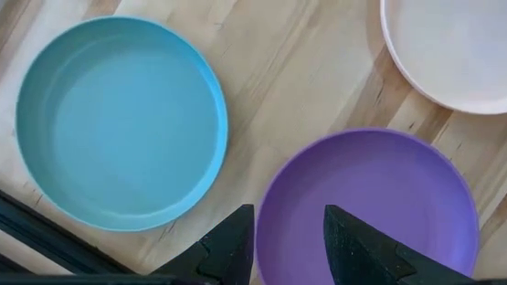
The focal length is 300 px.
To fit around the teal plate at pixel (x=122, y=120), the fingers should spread 19 cm.
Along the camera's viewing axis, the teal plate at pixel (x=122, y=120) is 27 cm out.
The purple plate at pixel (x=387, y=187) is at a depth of 28 cm.
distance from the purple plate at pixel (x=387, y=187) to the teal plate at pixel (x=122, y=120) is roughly 25 cm
